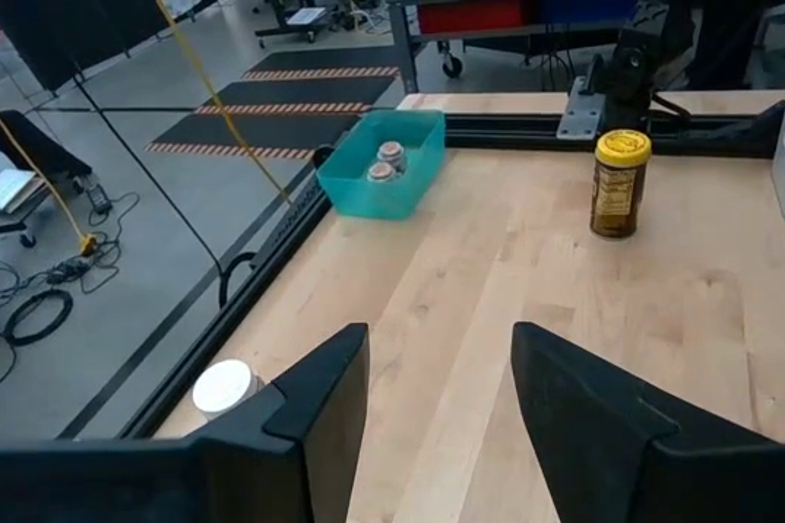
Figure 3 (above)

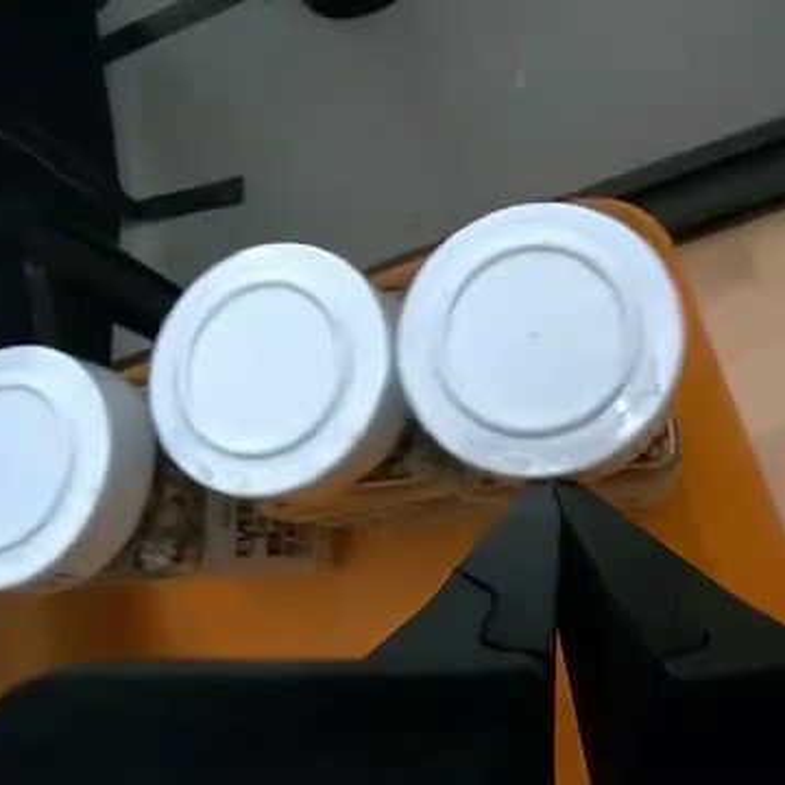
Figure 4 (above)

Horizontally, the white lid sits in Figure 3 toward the left.
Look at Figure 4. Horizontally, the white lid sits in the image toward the right.
